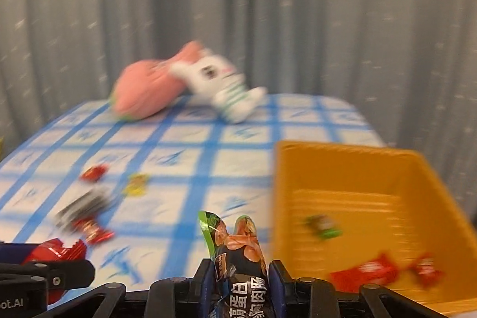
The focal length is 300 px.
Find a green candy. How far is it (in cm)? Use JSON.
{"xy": [322, 228], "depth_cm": 32.6}
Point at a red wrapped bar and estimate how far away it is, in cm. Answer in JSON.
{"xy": [366, 272], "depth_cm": 25.3}
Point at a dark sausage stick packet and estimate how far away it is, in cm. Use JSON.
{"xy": [242, 278], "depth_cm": 12.4}
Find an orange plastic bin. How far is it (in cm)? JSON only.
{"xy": [383, 176], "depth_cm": 38.4}
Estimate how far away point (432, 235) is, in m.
0.29
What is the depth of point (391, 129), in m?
0.84
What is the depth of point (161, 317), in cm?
7.0
